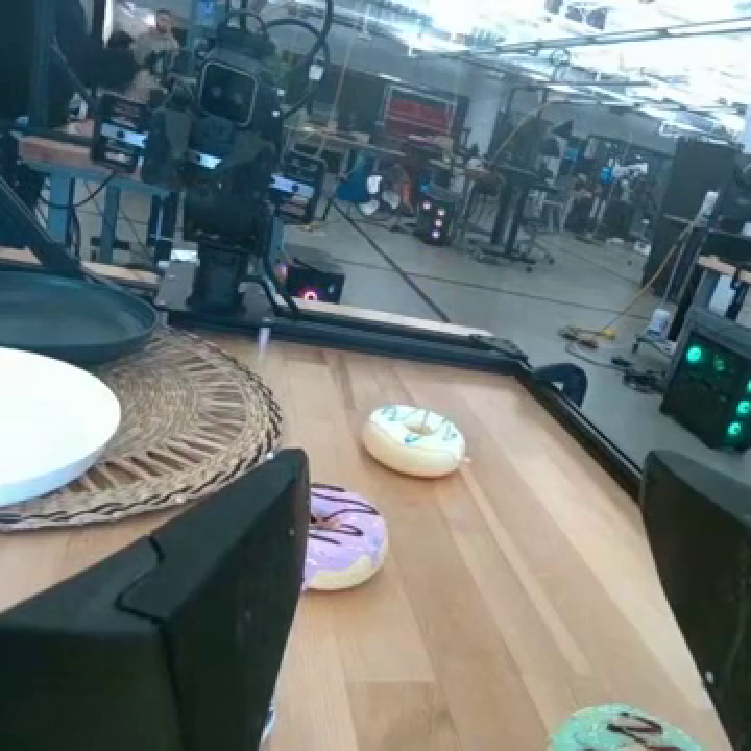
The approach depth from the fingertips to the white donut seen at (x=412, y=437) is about 390 millimeters.
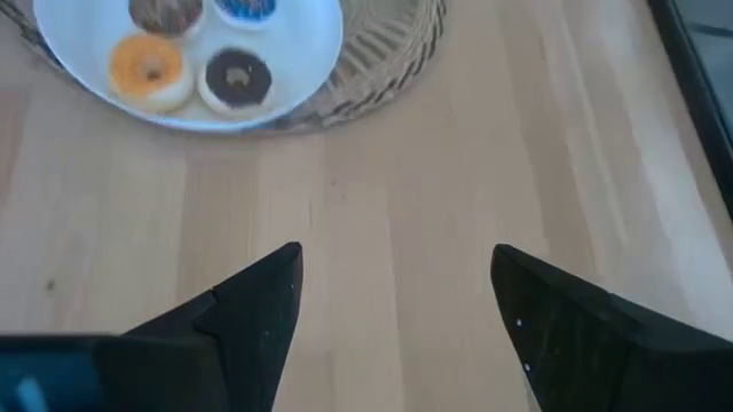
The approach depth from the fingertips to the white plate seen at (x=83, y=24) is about 177 millimeters.
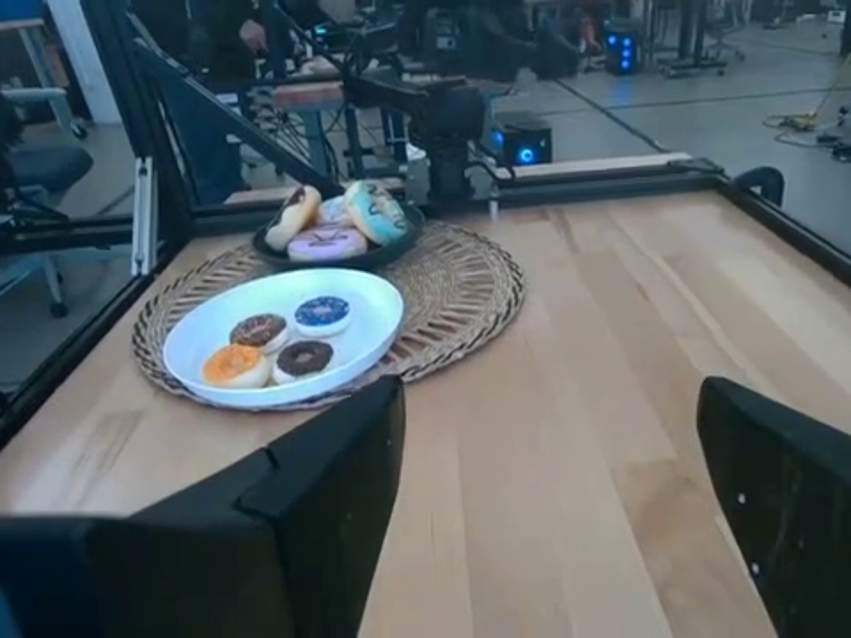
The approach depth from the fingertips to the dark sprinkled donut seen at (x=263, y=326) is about 356 millimeters.
